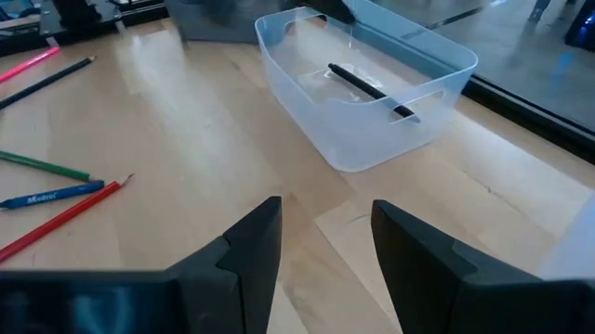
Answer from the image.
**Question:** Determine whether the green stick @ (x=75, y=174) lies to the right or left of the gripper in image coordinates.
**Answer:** left

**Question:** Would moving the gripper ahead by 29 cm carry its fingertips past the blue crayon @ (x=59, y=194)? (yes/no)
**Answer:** yes

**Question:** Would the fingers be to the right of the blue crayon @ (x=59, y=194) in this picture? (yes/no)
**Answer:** yes

